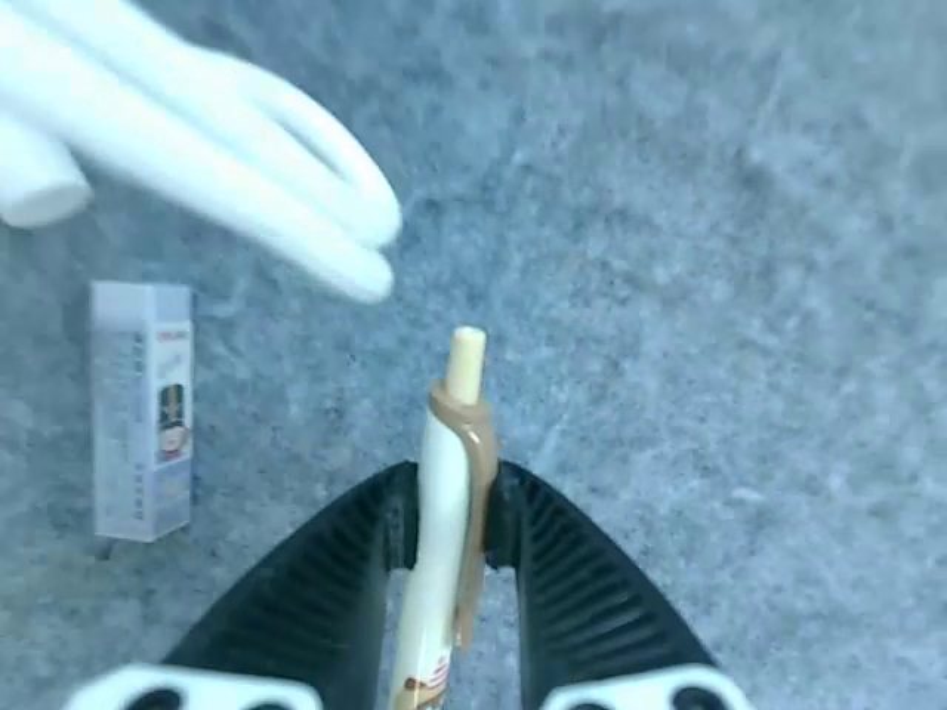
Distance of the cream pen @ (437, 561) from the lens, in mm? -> Approximately 124 mm.
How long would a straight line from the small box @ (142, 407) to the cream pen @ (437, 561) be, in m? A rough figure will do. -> Approximately 0.08 m.
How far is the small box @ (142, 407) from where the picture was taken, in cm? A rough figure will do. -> Approximately 15 cm.
